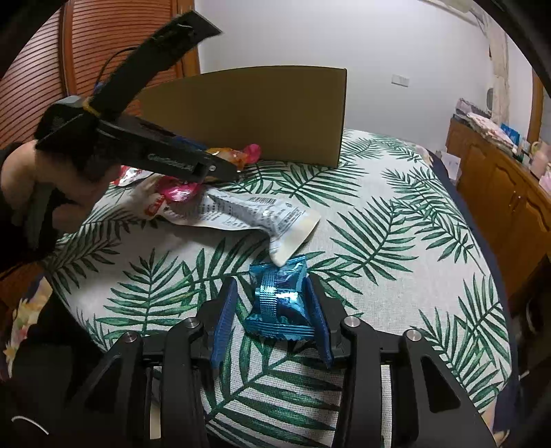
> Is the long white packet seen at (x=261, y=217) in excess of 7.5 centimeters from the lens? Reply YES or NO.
YES
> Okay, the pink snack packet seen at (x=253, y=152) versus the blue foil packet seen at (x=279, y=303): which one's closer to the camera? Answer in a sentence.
Comparing the pink snack packet seen at (x=253, y=152) and the blue foil packet seen at (x=279, y=303), the smaller distance from the camera belongs to the blue foil packet.
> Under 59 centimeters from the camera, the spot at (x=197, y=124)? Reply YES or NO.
YES
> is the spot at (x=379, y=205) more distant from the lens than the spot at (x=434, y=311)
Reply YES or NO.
YES
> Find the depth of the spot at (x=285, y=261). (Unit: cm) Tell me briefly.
The depth of the spot at (x=285, y=261) is 12.7 centimeters.
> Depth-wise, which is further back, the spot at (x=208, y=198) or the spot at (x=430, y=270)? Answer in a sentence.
Given the spot at (x=208, y=198) and the spot at (x=430, y=270), the farther one from the lens is the spot at (x=208, y=198).
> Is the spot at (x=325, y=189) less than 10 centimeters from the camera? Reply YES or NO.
NO
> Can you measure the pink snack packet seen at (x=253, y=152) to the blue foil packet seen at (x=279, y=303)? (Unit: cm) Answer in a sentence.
The 3D distance between the pink snack packet seen at (x=253, y=152) and the blue foil packet seen at (x=279, y=303) comes to 17.3 centimeters.
